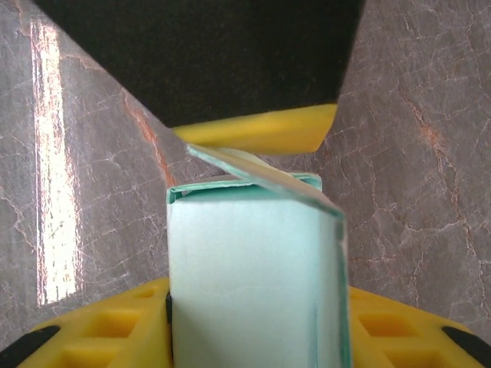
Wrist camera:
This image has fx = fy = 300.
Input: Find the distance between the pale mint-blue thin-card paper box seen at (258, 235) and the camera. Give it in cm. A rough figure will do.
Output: The pale mint-blue thin-card paper box has a depth from the camera of 7 centimetres.
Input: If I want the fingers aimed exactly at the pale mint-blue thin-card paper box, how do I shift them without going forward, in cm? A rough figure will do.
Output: The planar move that aligns the end effector with the pale mint-blue thin-card paper box is 0 centimetres right and 3 centimetres up.
